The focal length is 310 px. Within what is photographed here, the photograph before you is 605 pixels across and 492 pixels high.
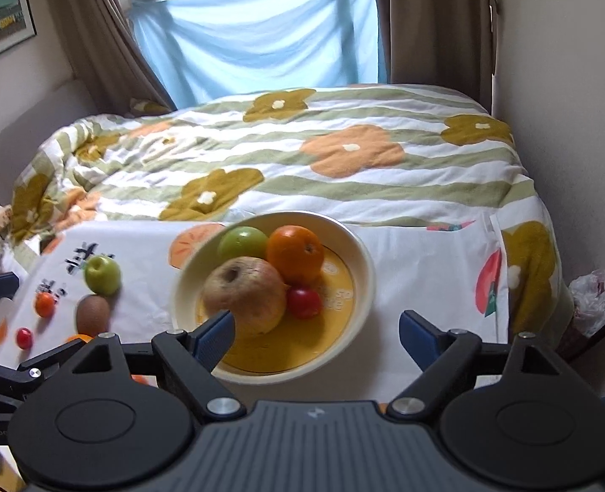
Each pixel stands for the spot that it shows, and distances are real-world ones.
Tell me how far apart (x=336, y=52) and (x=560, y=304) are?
1.424 m

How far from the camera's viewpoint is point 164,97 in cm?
156.0

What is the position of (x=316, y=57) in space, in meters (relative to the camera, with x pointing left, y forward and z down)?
(-0.064, 1.359, -0.934)

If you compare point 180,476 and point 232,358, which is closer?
point 180,476

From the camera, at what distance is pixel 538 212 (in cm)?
50.9

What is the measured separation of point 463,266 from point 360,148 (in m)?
0.612

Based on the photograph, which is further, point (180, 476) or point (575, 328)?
point (575, 328)

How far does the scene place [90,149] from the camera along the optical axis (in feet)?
3.798

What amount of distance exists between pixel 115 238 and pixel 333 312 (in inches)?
14.82

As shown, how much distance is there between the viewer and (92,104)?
141.7 centimetres

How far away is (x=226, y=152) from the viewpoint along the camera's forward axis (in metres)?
0.986

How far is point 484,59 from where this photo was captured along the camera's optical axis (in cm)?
98.0

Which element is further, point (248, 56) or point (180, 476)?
point (248, 56)

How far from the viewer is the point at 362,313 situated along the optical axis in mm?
249

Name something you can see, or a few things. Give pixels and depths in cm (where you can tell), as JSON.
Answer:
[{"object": "white plastic bag", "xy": [595, 296]}, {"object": "loose green apple", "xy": [102, 274], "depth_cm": 33.4}, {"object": "flowered quilt", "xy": [311, 158], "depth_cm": 83.0}, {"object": "red tomato", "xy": [305, 302], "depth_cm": 27.3}, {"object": "kiwi", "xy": [94, 312], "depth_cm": 30.5}, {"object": "big brownish apple", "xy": [246, 296], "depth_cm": 24.1}]

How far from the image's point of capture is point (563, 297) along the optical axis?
47.0cm

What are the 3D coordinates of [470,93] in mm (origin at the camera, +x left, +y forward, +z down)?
(-749, 1141, -684)

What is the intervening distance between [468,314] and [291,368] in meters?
0.168
